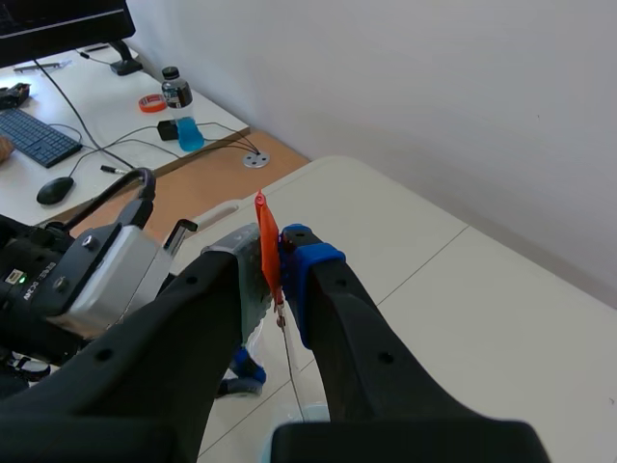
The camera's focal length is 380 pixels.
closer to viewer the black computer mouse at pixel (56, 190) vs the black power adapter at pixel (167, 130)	the black computer mouse
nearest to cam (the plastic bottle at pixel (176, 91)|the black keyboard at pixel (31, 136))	the plastic bottle
